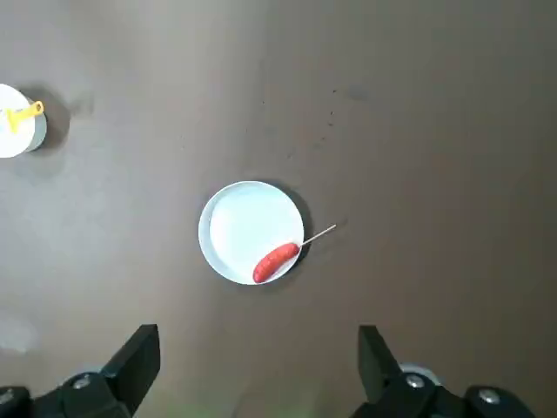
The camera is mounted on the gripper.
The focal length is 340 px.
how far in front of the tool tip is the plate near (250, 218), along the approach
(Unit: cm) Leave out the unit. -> 44
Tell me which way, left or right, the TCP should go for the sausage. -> right
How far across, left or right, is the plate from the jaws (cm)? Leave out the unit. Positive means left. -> +4
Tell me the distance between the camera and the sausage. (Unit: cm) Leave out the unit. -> 58
